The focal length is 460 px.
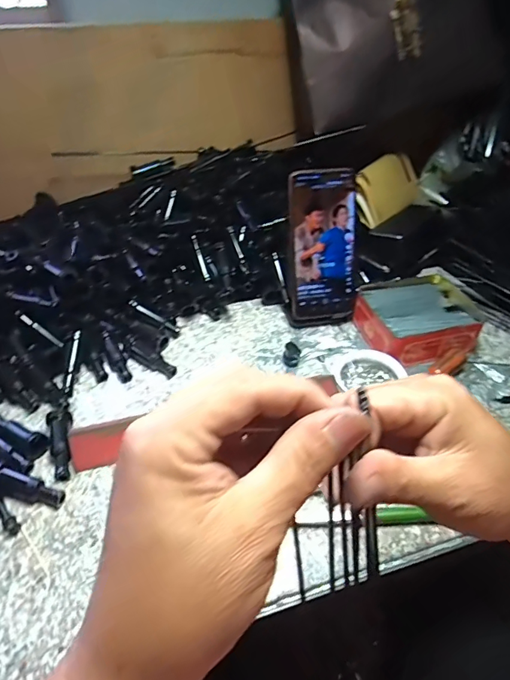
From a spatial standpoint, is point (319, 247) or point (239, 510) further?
point (319, 247)

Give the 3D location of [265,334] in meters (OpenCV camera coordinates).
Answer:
(0.013, -0.007, 0.565)

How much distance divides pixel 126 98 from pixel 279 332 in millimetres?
409

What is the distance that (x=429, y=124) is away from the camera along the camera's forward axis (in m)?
0.791

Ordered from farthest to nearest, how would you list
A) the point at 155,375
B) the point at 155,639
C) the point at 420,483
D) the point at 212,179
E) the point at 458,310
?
1. the point at 212,179
2. the point at 458,310
3. the point at 155,375
4. the point at 420,483
5. the point at 155,639

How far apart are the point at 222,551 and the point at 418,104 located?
85.8cm

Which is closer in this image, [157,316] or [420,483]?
[420,483]

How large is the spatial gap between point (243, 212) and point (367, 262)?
0.180 m

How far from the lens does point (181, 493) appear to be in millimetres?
142

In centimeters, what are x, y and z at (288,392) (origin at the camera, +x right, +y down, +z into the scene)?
(1.2, 1.9, 16.5)

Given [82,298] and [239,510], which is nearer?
[239,510]

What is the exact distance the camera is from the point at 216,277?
1.973 feet

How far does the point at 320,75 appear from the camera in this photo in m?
0.610

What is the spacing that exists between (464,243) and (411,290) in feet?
0.440

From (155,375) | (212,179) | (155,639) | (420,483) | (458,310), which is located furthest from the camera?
(212,179)

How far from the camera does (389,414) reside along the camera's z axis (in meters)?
0.209

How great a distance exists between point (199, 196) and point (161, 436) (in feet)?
1.729

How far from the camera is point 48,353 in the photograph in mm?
506

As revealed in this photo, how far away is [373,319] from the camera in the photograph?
20.89 inches

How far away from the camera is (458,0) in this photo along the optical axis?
675mm

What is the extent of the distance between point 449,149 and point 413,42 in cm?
20.7

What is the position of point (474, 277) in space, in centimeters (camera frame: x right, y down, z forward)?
(28.3, -8.1, 59.3)

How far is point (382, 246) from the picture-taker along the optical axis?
2.076 feet
